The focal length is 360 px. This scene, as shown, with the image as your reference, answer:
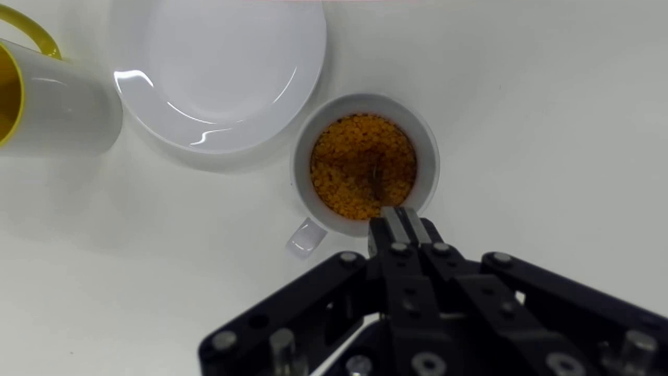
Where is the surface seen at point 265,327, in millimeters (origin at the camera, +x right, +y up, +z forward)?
(-15, -34, 87)

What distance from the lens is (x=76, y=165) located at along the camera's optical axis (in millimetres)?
330

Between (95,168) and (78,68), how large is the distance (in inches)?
3.45

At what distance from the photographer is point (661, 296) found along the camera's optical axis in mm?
292

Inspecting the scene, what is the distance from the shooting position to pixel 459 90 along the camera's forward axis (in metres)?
0.298

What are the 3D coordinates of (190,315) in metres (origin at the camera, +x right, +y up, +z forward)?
(-0.126, -0.117, 0.327)

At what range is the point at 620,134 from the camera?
28.8cm

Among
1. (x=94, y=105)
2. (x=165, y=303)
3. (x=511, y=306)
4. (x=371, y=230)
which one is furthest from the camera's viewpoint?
(x=165, y=303)

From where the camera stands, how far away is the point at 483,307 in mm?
89

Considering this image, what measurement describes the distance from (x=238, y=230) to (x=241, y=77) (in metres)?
0.135

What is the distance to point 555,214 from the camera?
296 millimetres

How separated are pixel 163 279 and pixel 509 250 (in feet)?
1.005

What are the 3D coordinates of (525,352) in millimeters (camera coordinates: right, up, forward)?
(39, -33, 72)

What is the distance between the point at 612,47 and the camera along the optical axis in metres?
0.286

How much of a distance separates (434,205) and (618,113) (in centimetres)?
16.2

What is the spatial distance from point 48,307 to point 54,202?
0.330ft

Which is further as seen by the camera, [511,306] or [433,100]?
[433,100]

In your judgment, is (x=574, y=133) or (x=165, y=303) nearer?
(x=574, y=133)

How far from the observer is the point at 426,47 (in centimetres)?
29.9

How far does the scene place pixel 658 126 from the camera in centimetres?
28.6

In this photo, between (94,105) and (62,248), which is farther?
(62,248)

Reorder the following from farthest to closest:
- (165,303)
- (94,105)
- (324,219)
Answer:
(165,303), (94,105), (324,219)

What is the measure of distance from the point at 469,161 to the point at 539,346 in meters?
0.244
